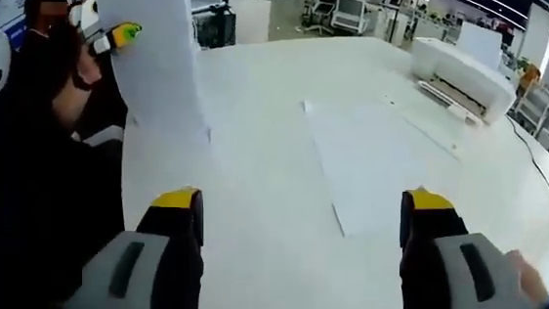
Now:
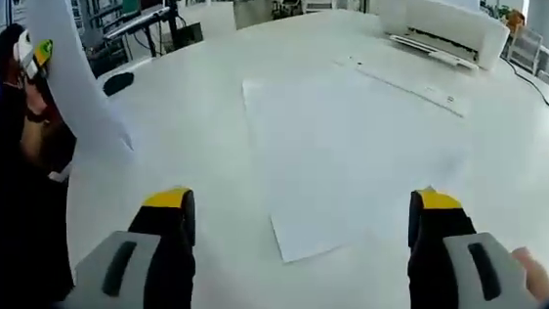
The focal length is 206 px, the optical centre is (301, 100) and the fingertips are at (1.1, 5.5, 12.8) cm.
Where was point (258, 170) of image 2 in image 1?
[322, 173]
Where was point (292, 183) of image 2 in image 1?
[346, 185]
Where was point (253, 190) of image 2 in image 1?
[320, 186]
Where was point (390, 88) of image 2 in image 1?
[412, 129]
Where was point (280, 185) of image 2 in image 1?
[339, 185]
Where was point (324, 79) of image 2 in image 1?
[365, 111]
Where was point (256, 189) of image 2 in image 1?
[322, 186]
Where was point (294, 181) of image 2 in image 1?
[347, 184]
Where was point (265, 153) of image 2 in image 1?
[326, 161]
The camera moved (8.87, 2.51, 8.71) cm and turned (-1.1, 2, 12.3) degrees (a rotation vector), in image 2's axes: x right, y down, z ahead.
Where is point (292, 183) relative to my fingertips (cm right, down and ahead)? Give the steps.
Same point in image 1: (346, 185)
Lens distortion: too large to triangulate
Depth ≈ 19.0 cm
Right of the camera ≈ -0.9 cm
Down from the camera ≈ 8.1 cm
From the fingertips = (right, down, depth) - fingertips = (-0.9, 8.1, 19.0) - (1.1, 5.5, 12.8) = (-2.0, 2.6, 6.2) cm
If I closed now, would that point be between the fingertips? no
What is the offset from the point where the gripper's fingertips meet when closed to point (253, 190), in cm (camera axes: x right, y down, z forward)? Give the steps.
Same point in image 1: (320, 186)
Lens distortion: too large to triangulate
Depth ≈ 18.3 cm
Right of the camera ≈ -4.7 cm
Down from the camera ≈ 8.7 cm
From the fingertips = (right, down, depth) - fingertips = (-4.7, 8.7, 18.3) - (1.1, 5.5, 12.8) = (-5.8, 3.2, 5.5) cm
If I closed now, would that point be between the fingertips? no
